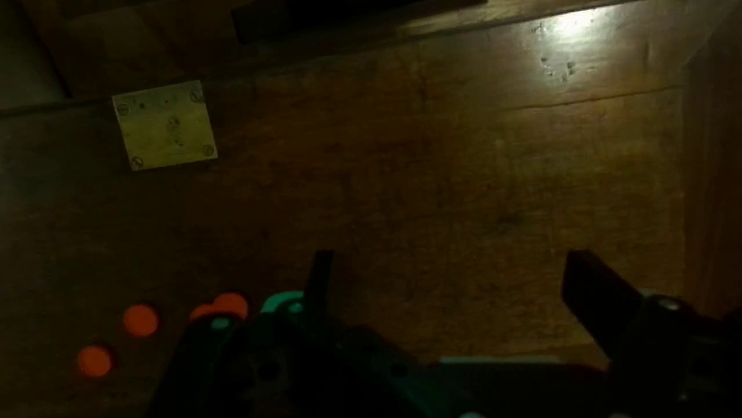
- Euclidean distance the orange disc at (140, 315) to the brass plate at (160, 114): 0.191 m
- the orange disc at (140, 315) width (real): 0.035 m
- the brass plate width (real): 0.078 m
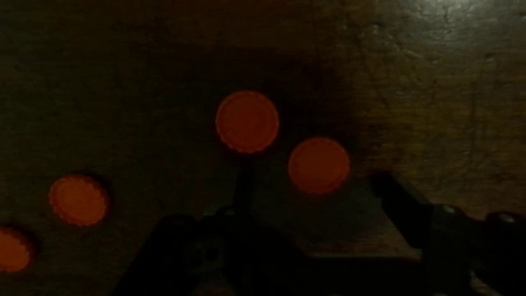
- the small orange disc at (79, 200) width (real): 0.033 m
